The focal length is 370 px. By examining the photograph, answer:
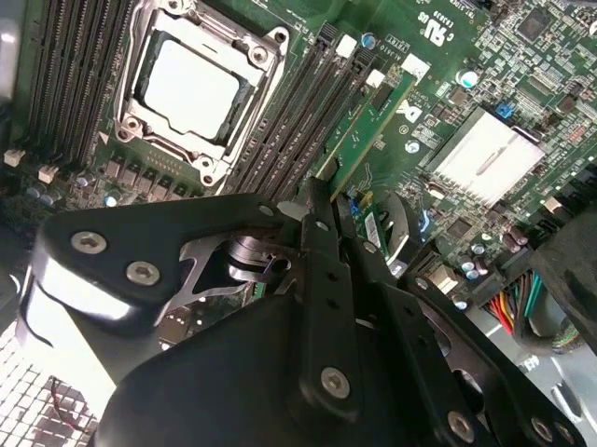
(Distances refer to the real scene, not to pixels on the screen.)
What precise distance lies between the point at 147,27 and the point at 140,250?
153 millimetres

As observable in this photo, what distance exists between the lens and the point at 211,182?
0.232 metres

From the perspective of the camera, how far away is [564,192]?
215 millimetres

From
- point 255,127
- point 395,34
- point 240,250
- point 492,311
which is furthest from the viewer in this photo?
point 492,311

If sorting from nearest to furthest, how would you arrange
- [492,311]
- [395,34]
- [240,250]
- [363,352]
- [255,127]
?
[363,352] → [240,250] → [395,34] → [255,127] → [492,311]

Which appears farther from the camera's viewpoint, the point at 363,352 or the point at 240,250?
the point at 240,250

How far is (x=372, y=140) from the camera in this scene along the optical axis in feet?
0.501

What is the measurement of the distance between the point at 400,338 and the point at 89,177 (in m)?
0.222

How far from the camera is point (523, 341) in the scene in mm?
208

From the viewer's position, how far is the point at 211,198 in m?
0.110

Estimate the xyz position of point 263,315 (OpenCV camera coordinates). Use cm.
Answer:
(-0.8, 2.1, 8.3)

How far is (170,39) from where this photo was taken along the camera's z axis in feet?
0.607

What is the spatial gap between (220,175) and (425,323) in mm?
165

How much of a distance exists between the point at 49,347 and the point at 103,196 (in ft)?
0.617

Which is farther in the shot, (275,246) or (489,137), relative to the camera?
(489,137)

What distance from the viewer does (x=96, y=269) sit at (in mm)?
70

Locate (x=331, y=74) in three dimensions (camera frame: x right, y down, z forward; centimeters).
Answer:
(1.8, -7.6, 19.1)

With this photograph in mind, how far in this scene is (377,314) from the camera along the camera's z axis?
0.324 ft

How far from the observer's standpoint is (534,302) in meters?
0.219

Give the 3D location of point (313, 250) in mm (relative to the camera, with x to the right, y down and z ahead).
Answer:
(5, 9, 111)

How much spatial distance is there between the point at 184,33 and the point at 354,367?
6.98 inches

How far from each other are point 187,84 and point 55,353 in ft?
0.507

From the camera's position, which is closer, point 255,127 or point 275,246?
point 275,246
